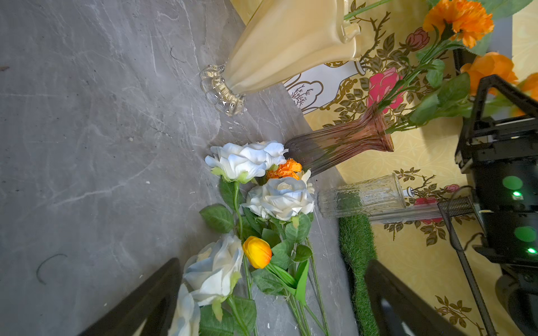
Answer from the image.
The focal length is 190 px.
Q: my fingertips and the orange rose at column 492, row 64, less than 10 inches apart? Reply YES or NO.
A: NO
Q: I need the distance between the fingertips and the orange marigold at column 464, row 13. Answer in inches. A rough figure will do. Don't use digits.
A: fourteen inches
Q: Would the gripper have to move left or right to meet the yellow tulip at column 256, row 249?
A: left
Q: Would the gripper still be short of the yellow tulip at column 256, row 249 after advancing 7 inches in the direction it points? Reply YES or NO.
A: NO
